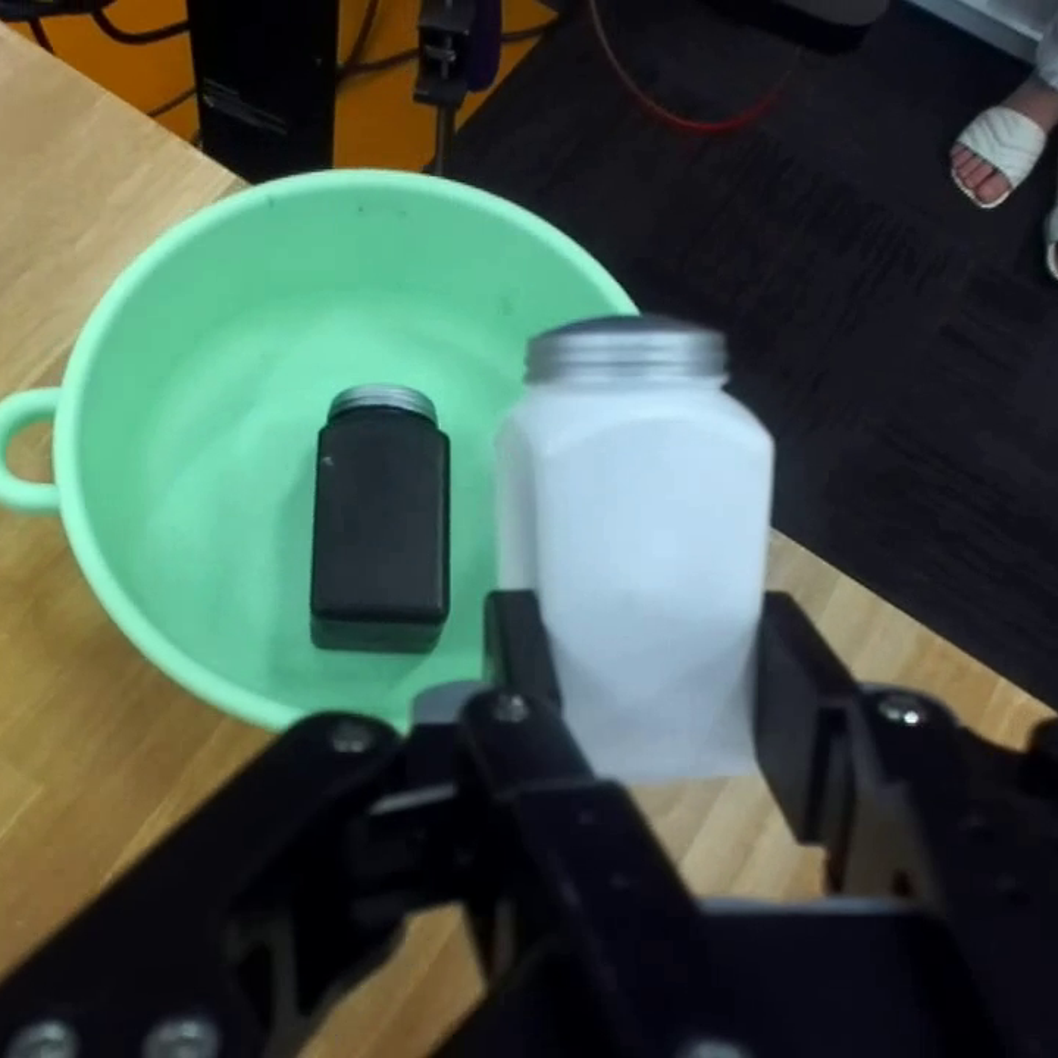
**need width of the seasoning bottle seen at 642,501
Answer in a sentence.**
Side to side, the width of the seasoning bottle seen at 642,501 is about 0.040 m.

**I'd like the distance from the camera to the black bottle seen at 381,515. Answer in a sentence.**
Along the camera's viewing axis, the black bottle seen at 381,515 is 0.276 m out.

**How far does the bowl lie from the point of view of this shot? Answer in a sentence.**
The distance between the lens and the bowl is 0.313 m.

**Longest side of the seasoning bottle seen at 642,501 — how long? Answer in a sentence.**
The maximum extent of the seasoning bottle seen at 642,501 is roughly 0.070 m.

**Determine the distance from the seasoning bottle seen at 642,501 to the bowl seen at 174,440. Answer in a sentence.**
Between the seasoning bottle seen at 642,501 and the bowl, the distance is 0.192 m.

